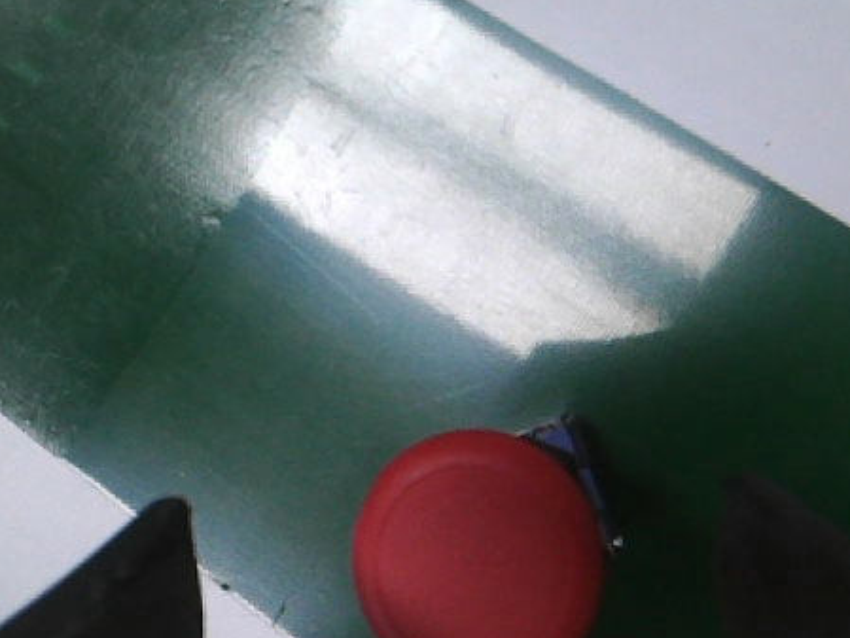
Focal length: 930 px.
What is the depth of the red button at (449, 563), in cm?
13.1
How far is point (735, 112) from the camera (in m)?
0.28
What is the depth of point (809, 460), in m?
0.20
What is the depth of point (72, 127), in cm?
23.7
